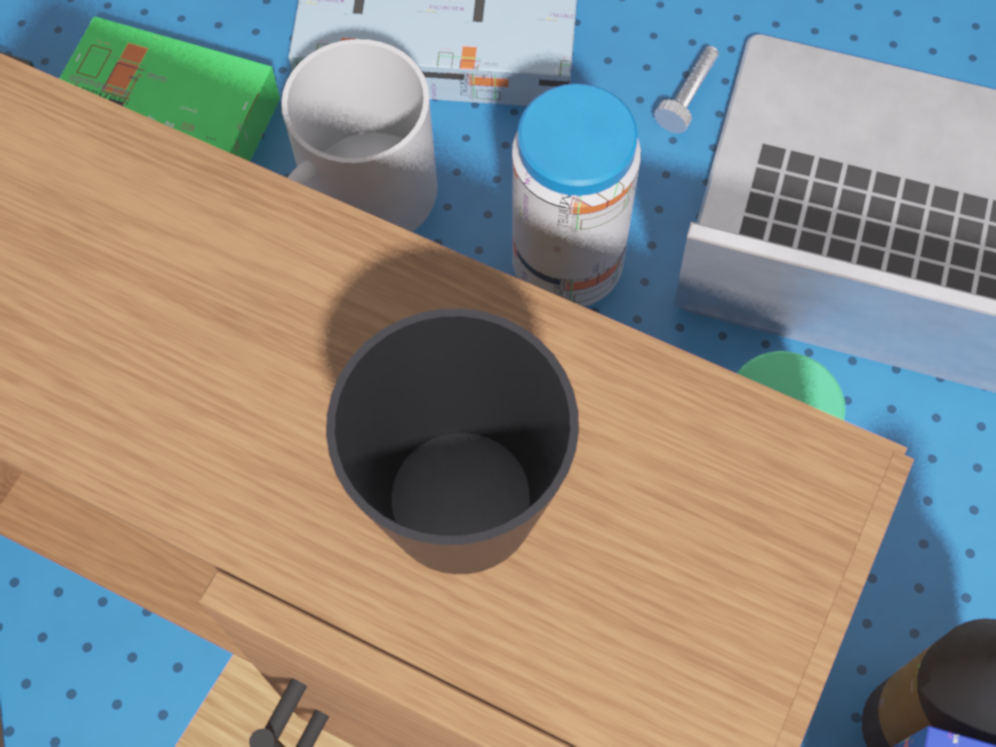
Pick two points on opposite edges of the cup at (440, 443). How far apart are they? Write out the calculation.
True size ~ 8.5 cm
Endpoints: (383, 530), (519, 326)
Apparent size = sqrt((519 - 383)**2 + (530 - 326)**2) = 245 px
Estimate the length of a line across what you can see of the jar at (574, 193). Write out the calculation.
True size ~ 6.9 cm
Endpoints: (512, 183), (632, 203)
Apparent size = sqrt((632 - 512)**2 + (203 - 183)**2) = 122 px
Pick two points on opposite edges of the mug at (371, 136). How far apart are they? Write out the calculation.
True size ~ 8.4 cm
Endpoints: (291, 143), (431, 131)
Apparent size = sqrt((431 - 291)**2 + (143 - 131)**2) = 141 px
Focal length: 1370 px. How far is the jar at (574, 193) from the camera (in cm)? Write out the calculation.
Distance from the camera = focal length * true size / apparent size = 1370 * 6.9 / 122 = 77.5 cm
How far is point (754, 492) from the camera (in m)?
0.539
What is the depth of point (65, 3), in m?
0.973
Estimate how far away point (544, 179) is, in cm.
74.2
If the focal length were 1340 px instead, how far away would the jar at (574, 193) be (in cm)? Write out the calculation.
Distance from the camera = focal length * true size / apparent size = 1340 * 6.9 / 122 = 75.8 cm
